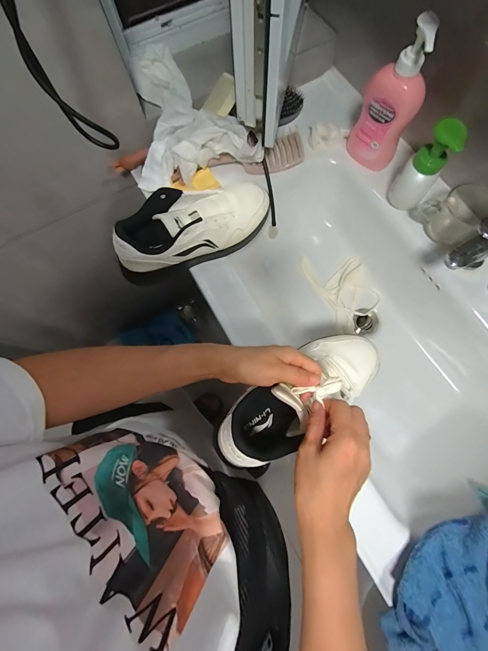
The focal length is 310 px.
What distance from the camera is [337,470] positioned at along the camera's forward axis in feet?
0.927

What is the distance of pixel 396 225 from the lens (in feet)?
2.061

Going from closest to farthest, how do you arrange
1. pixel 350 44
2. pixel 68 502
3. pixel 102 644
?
1. pixel 102 644
2. pixel 68 502
3. pixel 350 44

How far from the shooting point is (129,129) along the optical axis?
576 mm

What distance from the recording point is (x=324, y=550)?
27.2 cm

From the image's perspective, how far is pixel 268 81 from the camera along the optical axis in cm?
39.4

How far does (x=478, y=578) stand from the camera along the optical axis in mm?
397

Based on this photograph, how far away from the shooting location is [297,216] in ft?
2.145

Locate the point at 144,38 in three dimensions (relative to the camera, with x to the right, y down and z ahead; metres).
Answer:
(-0.188, -0.546, 0.544)

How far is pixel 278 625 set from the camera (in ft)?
1.151

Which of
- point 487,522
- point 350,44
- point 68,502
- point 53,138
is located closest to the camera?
point 68,502

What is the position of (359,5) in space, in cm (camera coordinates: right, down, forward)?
(21.2, -58.4, 50.7)

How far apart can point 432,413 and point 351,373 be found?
267 mm

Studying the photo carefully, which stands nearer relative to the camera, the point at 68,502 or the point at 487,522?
the point at 68,502

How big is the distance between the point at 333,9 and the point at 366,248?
0.463 metres

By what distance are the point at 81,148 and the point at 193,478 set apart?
57.7cm

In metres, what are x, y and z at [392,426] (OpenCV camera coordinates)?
(0.295, 0.194, 0.611)

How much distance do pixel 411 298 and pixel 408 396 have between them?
0.212 meters

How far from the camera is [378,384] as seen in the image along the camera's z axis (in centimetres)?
67.0

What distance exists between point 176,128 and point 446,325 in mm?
663

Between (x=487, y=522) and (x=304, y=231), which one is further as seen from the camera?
(x=304, y=231)

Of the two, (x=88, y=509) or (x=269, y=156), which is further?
(x=269, y=156)

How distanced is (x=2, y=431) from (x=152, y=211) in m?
0.348
